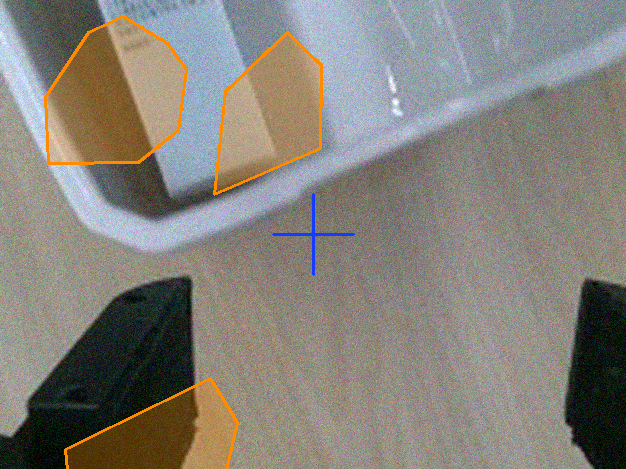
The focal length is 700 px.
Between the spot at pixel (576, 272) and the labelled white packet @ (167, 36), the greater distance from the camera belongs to the spot at pixel (576, 272).
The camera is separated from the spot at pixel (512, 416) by 0.32 metres.
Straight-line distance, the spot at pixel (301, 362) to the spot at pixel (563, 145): 0.16 metres.
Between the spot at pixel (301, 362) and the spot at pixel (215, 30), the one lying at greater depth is the spot at pixel (301, 362).
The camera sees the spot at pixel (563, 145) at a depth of 0.33 metres.
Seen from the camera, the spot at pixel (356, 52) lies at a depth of 0.31 metres.
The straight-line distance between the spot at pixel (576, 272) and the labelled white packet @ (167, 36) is 0.22 metres.
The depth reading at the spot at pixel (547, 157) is 0.32 metres.
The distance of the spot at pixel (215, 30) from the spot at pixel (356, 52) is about 0.11 metres.
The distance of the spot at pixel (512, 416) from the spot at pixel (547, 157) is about 0.12 metres.
